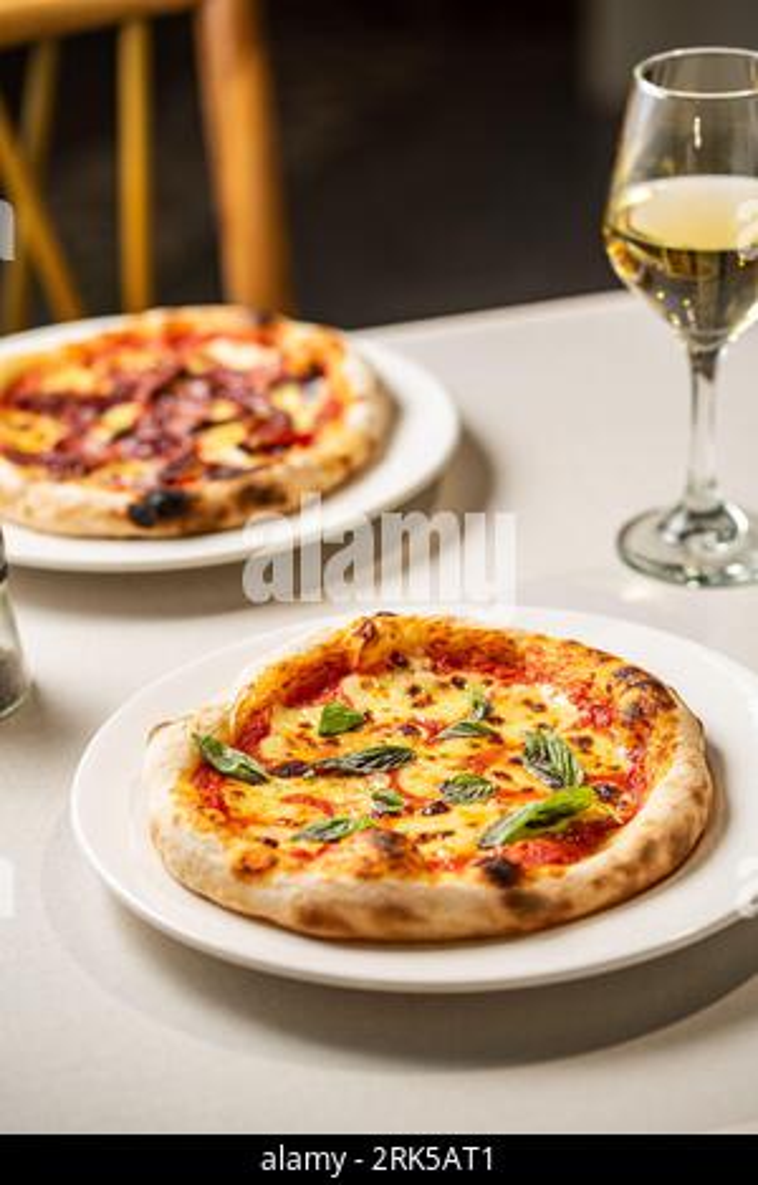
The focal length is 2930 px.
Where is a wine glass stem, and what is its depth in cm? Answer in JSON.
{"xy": [703, 435], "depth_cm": 160.1}
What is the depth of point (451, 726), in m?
1.366
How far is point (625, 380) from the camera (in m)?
1.861
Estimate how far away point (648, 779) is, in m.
1.313
